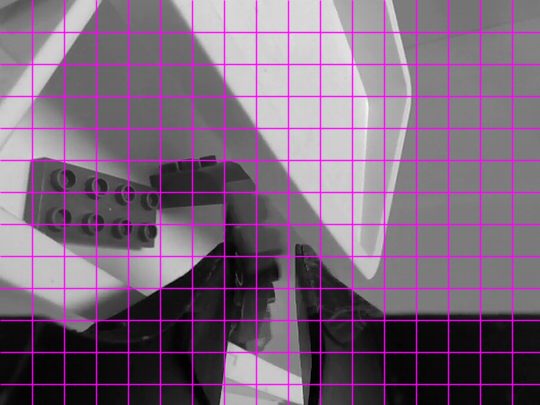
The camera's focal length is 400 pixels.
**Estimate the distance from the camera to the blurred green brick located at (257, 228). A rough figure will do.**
141 millimetres

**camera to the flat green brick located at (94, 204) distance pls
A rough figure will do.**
176 millimetres

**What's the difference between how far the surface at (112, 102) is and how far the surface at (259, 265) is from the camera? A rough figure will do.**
58 millimetres

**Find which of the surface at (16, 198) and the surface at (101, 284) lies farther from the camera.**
the surface at (16, 198)

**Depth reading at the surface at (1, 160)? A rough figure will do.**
153 millimetres

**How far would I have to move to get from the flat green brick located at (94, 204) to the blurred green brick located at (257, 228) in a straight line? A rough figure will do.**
80 millimetres

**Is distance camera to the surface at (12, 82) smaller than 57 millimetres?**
nope

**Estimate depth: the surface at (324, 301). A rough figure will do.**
88 millimetres

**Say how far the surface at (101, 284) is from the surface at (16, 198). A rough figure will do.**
75 millimetres

